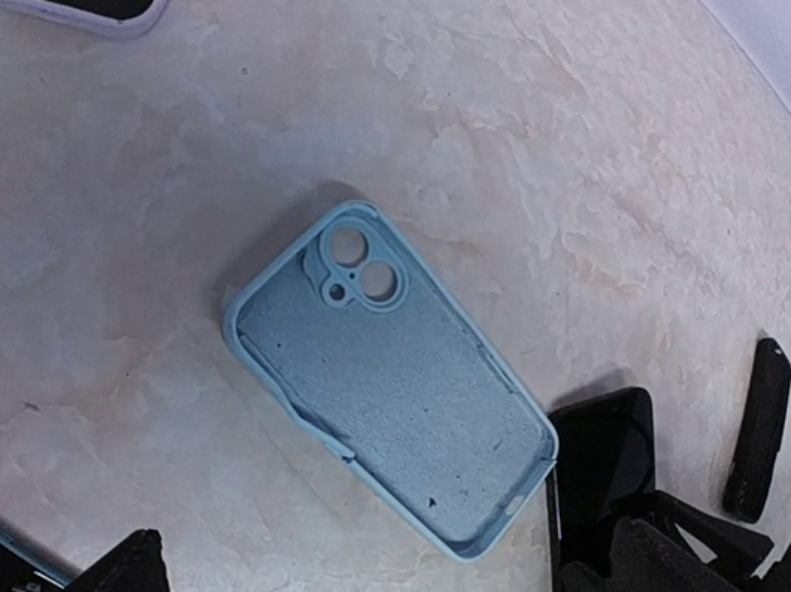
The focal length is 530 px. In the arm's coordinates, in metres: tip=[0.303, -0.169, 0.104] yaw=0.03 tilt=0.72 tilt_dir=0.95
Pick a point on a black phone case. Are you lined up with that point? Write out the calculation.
Black phone case: at (766, 403)
Where the gripper would land if it went straight down: (259, 466)
Gap right in the picture ≈ 0.403 m
Gap up in the picture ≈ -0.016 m (measured parallel to the ground, though from here the point appears above the landing spot)
Picture right, in the arm's axes = (cos(yaw), sin(yaw)) = (cos(0.03), sin(0.03)) = (1.000, 0.030)
Picture up, in the arm's axes = (-sin(yaw), cos(yaw)) = (-0.030, 1.000)
Move = gap right × picture right + gap up × picture up = 0.403 × (1.000, 0.030) + (-0.016) × (-0.030, 1.000) = (0.403, -0.004) m
Target = tip + move = (0.303, -0.169) + (0.403, -0.004) = (0.706, -0.173) m
Distance to move = √(0.403² + (-0.004)²) = 0.403 m
Lined up (within 0.02 m)? 0.403 ≥ 0.02, so no
